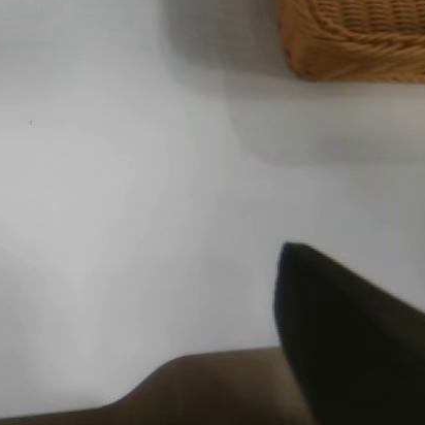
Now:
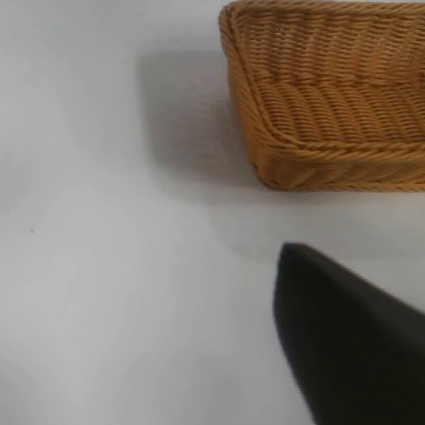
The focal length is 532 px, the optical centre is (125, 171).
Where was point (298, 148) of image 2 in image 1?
[347, 40]
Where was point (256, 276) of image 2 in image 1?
[276, 179]
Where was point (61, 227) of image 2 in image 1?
[64, 119]
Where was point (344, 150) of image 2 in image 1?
[400, 43]
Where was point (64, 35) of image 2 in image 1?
out of view
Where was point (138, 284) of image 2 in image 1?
[148, 185]
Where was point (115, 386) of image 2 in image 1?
[120, 293]
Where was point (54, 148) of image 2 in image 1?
[56, 22]
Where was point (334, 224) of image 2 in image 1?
[369, 121]
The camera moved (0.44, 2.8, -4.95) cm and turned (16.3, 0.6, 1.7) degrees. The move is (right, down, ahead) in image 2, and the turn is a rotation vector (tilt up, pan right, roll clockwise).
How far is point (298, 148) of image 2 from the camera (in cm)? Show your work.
Match in image 1: (347, 40)
Lens distortion: small
With the camera's turn undone = (347, 40) rotated by (-16.3, -0.6, -1.7) degrees = (332, 188)
Disparity in y = 188 - 148 = 40 px
Pixels from centre = 188 - 171 = 17 px
Depth = (focal length * move down - pixels from centre * move ahead) / disparity = (532 * 2.8 - 17 * (-4.95)) / 40 = (1489.6 - (-84.15)) / 40 = 1573.75 / 40 = 39.3 cm
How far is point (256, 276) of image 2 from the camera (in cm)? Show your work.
Match in image 1: (276, 179)
Lens distortion: small
With the camera's turn undone = (276, 179) rotated by (-16.3, -0.6, -1.7) degrees = (279, 330)
Disparity in y = 330 - 276 = 54 px
Pixels from centre = 330 - 171 = 159 px
Depth = (focal length * move down - pixels from centre * move ahead) / disparity = (532 * 2.8 - 159 * (-4.95)) / 54 = (1489.6 - (-787.05)) / 54 = 2276.65 / 54 = 42.2 cm
